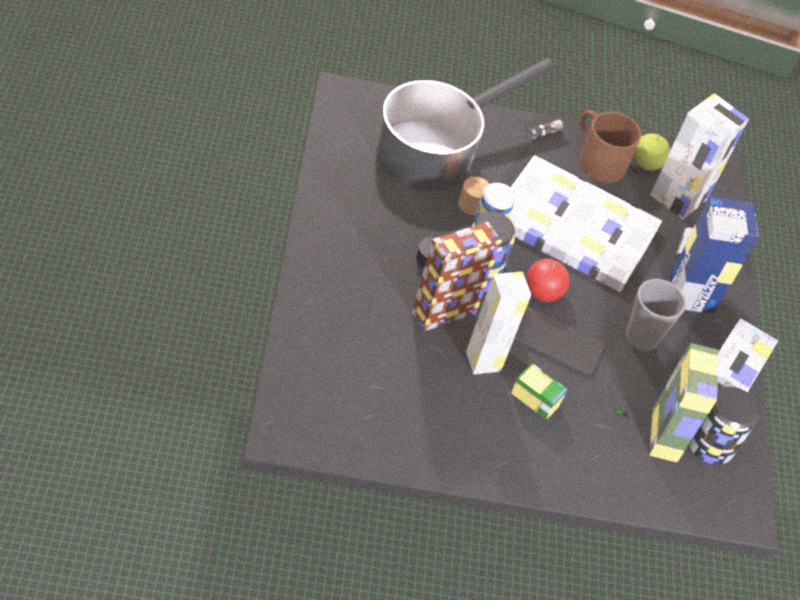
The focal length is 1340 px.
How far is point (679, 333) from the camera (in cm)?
215.2
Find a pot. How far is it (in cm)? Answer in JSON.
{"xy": [437, 130], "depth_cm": 234.0}
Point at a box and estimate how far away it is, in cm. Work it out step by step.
Pixel: (714, 252)
Endpoints: (688, 240), (740, 267)
Size in the image = √((740 − 688)² + (267 − 240)²) = 59 px
Physical size ≈ 9.3 cm
Distance from the camera = focal length × physical size ÷ size in the image = 1340 × 9.3 ÷ 59 = 211.2 cm
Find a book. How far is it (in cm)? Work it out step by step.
Pixel: (580, 223)
Endpoints: (511, 188), (641, 256)
Size in the image = √((641 − 511)² + (256 − 188)²) = 147 px
Physical size ≈ 24.6 cm
Distance from the camera = focal length × physical size ÷ size in the image = 1340 × 24.6 ÷ 147 = 224.2 cm
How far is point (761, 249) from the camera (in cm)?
332.1
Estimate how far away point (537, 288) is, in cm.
210.8
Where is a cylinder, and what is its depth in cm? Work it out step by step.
Pixel: (472, 194)
Endpoints: (464, 211), (479, 177)
Size in the image = √((479 − 464)² + (211 − 177)²) = 37 px
Physical size ≈ 6.1 cm
Distance from the camera = focal length × physical size ÷ size in the image = 1340 × 6.1 ÷ 37 = 220.9 cm
